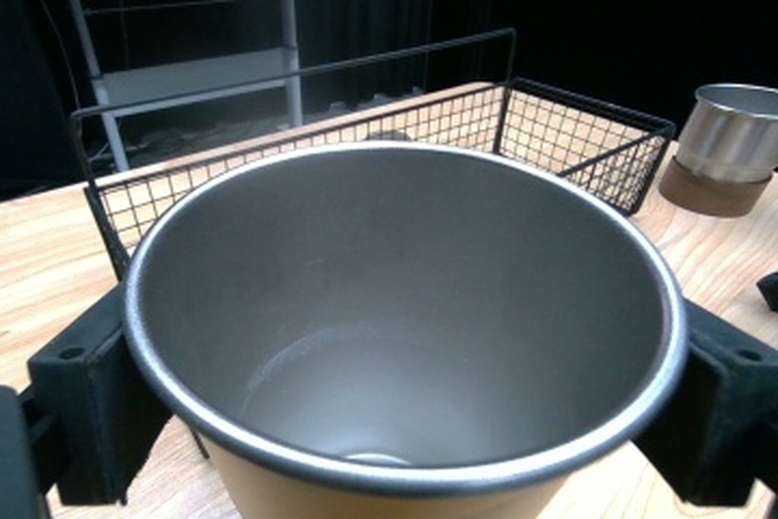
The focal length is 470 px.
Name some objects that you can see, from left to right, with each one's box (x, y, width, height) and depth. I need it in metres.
1. gray metal shelf: [71, 0, 232, 171]; 1.650 m
2. black wire basket: [86, 78, 588, 201]; 0.298 m
3. silver metal cup: [125, 143, 560, 376]; 0.139 m

